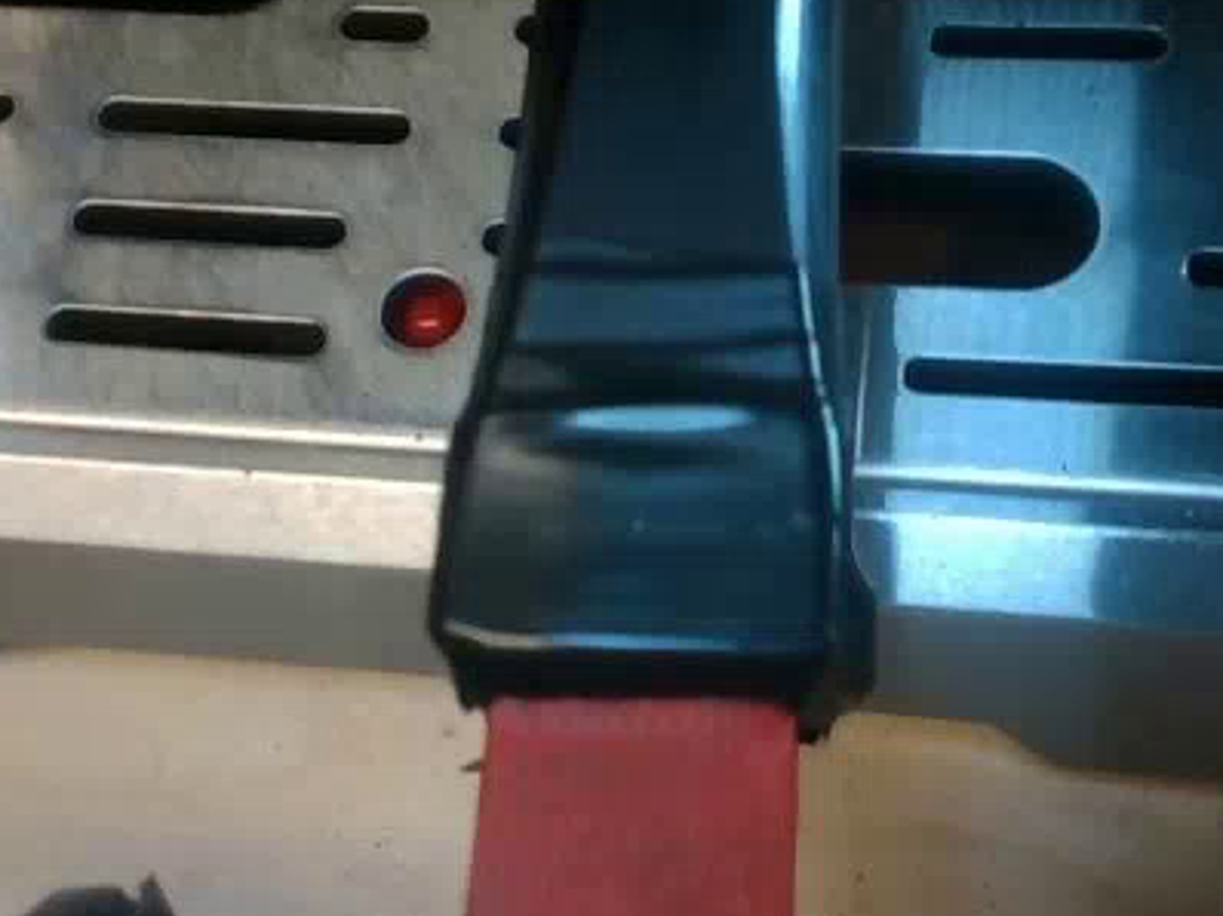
Operator: What's the z-distance of the small red float at 425,311 from the camera? No need to be exact.
Robot: 24 cm
Operator: Can I get the width of the small red float at 425,311? No need to be exact.
Robot: 1 cm
Operator: Report the depth value at the handle at 643,398. No need to be exact.
Robot: 12 cm
